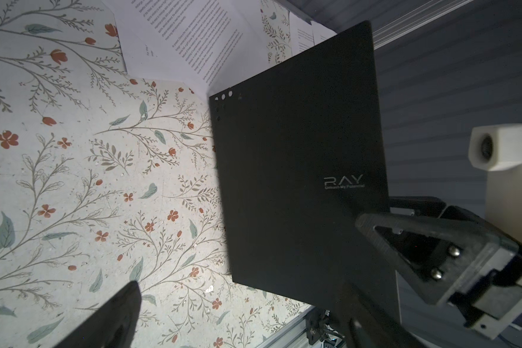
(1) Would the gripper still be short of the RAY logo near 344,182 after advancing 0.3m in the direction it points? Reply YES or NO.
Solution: NO
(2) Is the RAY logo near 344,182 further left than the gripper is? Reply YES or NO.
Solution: NO
